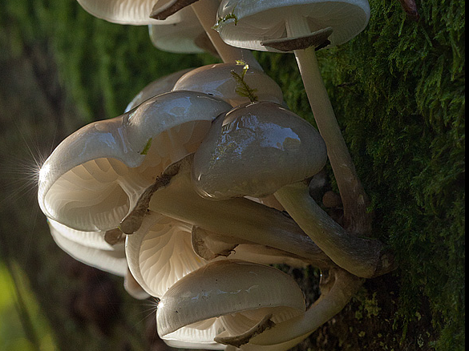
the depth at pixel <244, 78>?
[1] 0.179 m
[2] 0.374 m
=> [1] 0.179 m
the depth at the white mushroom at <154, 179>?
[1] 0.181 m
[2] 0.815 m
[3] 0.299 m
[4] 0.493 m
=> [1] 0.181 m
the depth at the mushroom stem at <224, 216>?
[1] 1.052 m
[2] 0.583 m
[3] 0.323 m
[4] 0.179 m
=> [4] 0.179 m
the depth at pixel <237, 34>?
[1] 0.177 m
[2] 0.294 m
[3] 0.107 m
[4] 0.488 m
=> [1] 0.177 m
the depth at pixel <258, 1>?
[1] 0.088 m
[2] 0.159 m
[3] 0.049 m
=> [2] 0.159 m
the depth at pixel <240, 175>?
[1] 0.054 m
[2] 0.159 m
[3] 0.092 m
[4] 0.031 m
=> [2] 0.159 m
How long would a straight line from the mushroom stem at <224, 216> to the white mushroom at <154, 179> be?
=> 0.018 m
